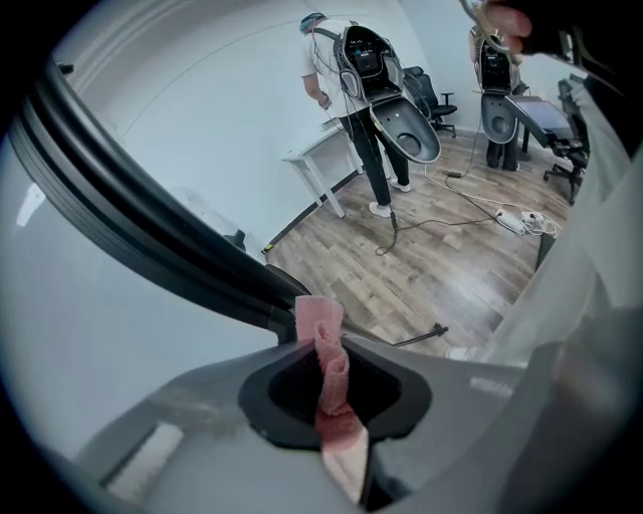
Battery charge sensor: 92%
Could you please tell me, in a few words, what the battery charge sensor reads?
92% battery charge
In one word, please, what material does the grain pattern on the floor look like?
Wood
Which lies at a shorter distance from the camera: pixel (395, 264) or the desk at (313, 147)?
Pixel (395, 264)
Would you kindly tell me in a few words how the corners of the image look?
Dark and vignetted
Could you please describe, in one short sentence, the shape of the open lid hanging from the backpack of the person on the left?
The open lid is a rounded oval.
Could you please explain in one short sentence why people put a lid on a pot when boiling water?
A lid traps heat so the water boils faster.
